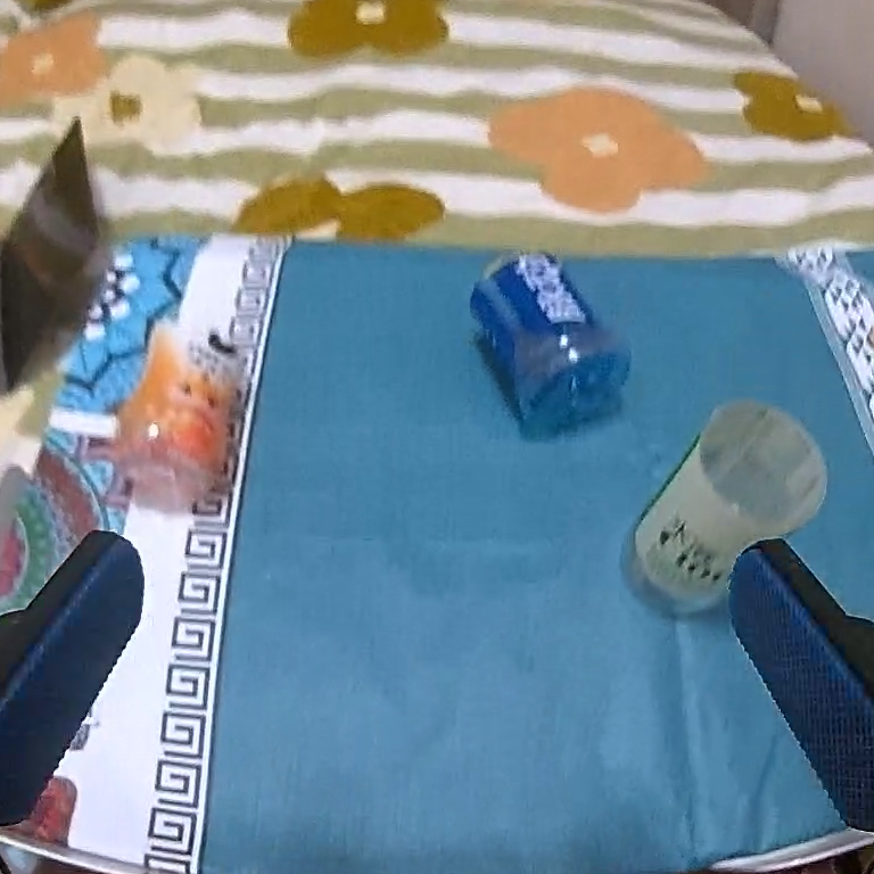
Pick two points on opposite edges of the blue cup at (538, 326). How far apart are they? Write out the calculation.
True size ~ 10.9 cm
Endpoints: (504, 261), (591, 425)
Size in the image = sqrt((591 - 504)**2 + (425 - 261)**2) = 186 px
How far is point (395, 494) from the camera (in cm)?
37.5
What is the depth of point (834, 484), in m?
0.386
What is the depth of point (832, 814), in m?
0.254
